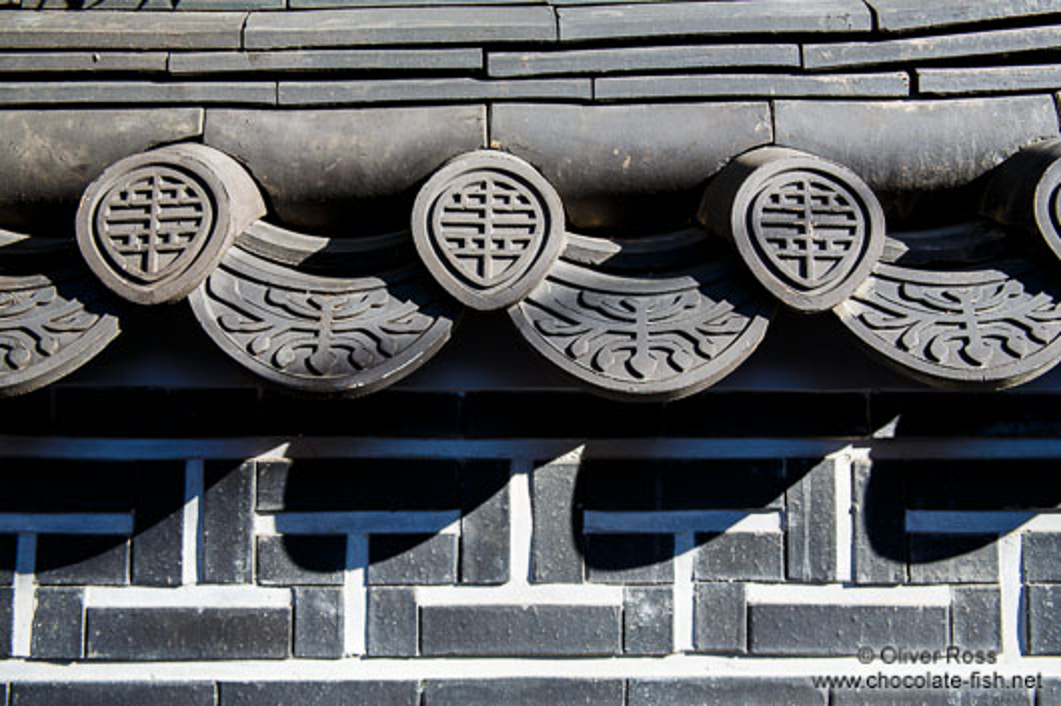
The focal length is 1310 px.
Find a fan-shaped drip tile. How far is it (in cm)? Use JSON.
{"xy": [323, 325], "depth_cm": 125.1}
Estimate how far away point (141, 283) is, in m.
1.242
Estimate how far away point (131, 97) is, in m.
1.345
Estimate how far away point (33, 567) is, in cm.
149.2
